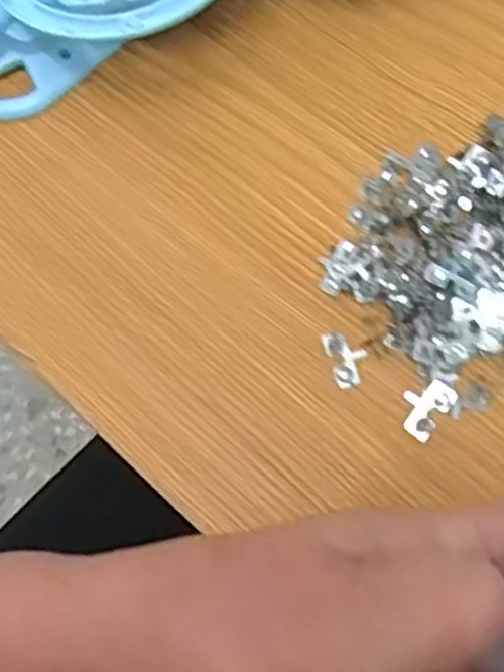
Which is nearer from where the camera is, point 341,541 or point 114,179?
point 341,541

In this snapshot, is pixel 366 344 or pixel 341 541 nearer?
pixel 341 541

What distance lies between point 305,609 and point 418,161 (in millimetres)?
190

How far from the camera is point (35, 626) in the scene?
0.21 m

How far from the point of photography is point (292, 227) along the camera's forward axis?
30.7 centimetres

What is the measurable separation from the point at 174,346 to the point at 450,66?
0.17 metres

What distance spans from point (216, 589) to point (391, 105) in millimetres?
216

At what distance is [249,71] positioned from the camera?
332mm

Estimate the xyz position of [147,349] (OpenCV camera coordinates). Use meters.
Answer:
(-0.039, 0.005, 0.295)

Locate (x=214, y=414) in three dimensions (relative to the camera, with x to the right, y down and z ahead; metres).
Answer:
(-0.014, 0.028, 0.288)

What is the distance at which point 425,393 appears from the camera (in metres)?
0.28

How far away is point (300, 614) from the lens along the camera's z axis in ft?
0.60

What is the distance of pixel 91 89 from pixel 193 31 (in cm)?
5.2

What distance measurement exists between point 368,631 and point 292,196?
0.18 metres

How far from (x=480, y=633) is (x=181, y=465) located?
0.434ft

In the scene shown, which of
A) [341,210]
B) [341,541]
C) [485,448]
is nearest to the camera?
[341,541]

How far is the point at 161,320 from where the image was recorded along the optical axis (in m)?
0.30

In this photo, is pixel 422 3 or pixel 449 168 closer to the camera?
pixel 449 168

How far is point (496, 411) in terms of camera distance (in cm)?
28.4

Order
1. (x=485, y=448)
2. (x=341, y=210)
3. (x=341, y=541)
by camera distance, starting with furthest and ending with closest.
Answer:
1. (x=341, y=210)
2. (x=485, y=448)
3. (x=341, y=541)

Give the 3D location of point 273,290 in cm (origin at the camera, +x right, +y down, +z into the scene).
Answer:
(0.8, -1.7, 30.0)

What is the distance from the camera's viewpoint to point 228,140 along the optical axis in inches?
12.63

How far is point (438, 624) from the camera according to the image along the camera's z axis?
6.98 inches
